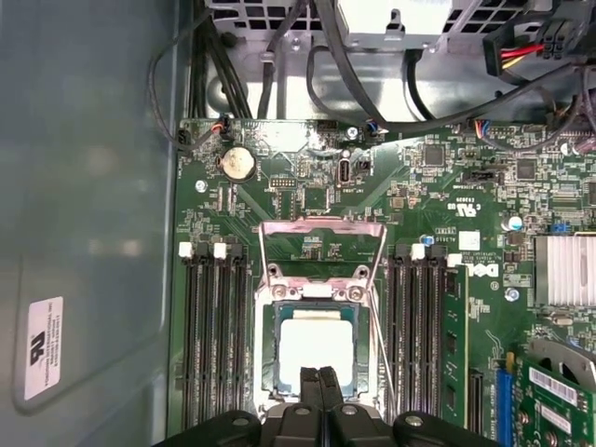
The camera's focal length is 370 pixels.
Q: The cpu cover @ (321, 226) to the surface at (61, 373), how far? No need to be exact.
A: About 0.15 m.
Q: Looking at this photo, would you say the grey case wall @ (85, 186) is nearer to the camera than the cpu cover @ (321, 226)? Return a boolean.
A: True
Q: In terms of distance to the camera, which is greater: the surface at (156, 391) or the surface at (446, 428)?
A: The surface at (156, 391).
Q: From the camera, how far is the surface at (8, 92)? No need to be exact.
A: About 0.10 m.
